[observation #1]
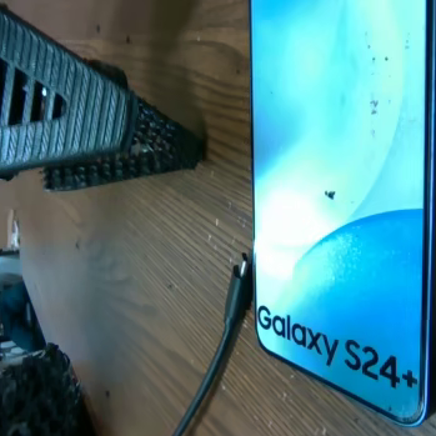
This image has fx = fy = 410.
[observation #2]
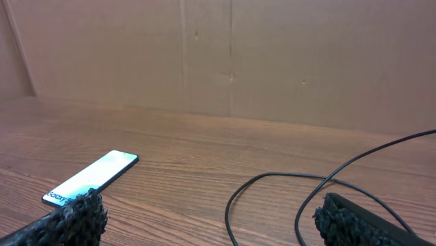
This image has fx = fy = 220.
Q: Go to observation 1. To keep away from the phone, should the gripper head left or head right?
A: left
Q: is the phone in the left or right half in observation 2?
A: left
